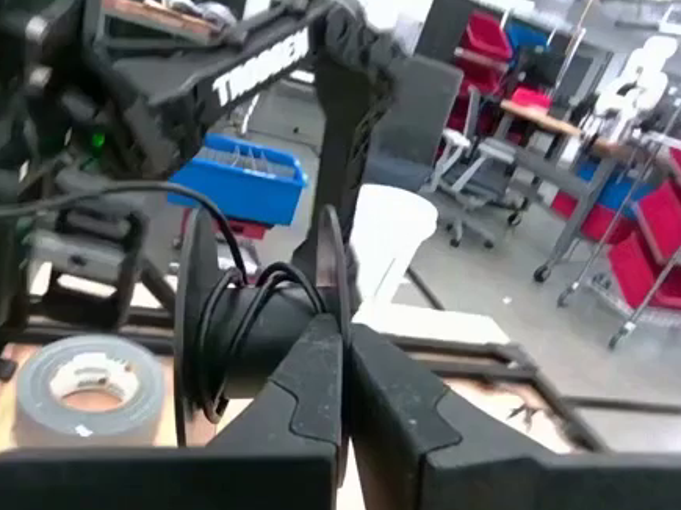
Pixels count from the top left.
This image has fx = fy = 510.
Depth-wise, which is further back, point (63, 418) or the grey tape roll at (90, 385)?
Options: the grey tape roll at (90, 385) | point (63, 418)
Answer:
the grey tape roll at (90, 385)
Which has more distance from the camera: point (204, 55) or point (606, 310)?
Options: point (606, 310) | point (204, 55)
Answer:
point (606, 310)
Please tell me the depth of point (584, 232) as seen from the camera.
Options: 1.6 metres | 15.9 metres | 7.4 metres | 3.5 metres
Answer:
3.5 metres
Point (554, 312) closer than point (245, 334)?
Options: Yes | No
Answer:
No
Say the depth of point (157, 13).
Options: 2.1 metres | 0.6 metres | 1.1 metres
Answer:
2.1 metres
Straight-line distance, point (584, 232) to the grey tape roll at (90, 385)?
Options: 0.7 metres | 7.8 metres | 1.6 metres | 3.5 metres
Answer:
3.5 metres
